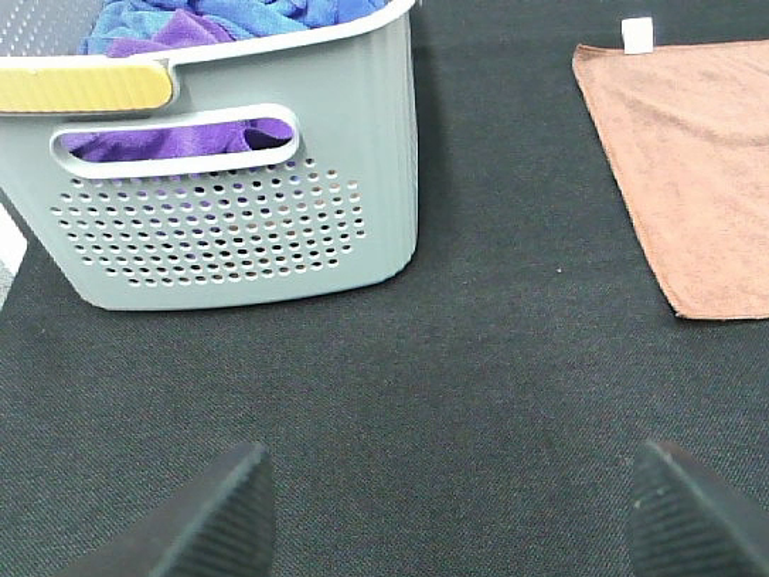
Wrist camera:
Question: lateral/vertical alignment correction for the yellow strip
Measure in centimeters.
Answer: 16 cm left, 5 cm up

